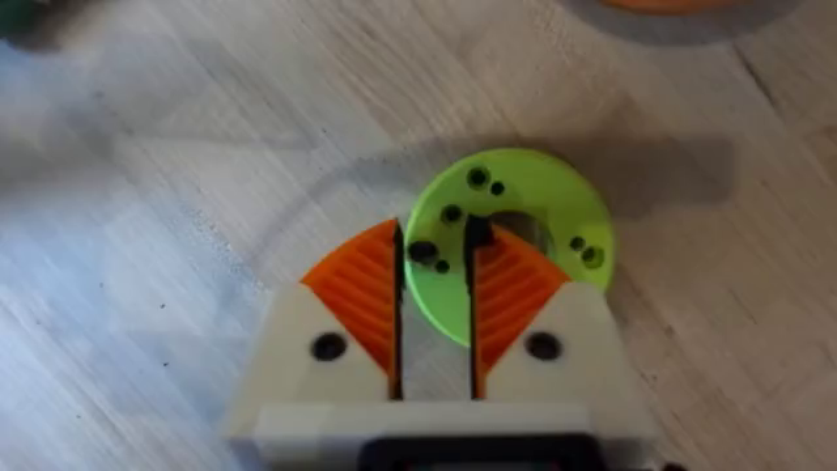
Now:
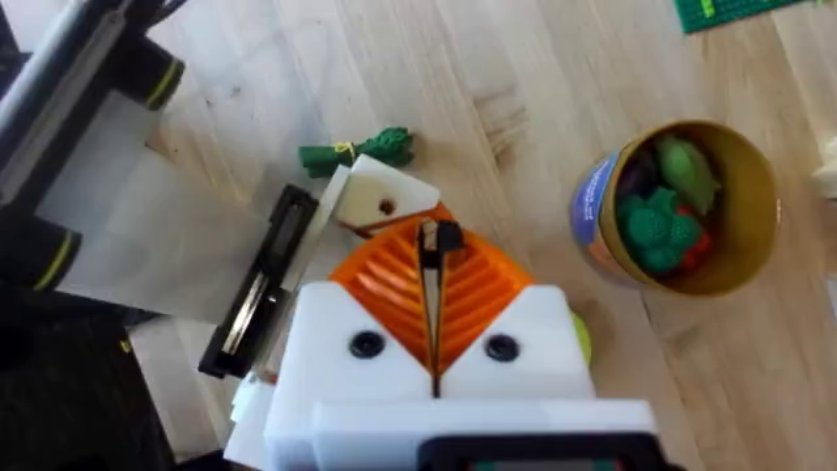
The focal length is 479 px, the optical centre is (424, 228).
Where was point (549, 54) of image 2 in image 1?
out of view
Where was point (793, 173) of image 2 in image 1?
out of view
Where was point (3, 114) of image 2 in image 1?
out of view
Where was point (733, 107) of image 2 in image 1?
out of view
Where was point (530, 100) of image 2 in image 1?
out of view
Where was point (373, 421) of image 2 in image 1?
moved
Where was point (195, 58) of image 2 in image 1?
out of view
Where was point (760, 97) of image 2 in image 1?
out of view
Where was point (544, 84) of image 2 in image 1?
out of view
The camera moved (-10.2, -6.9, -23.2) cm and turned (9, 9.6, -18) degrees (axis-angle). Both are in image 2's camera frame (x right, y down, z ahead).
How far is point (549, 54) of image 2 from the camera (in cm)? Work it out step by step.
Same point in image 1: out of view, so can't triangulate
Depth by eye ≈ 46.2 cm
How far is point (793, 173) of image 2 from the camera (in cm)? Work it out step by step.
Same point in image 1: out of view, so can't triangulate
Depth by eye ≈ 48.6 cm
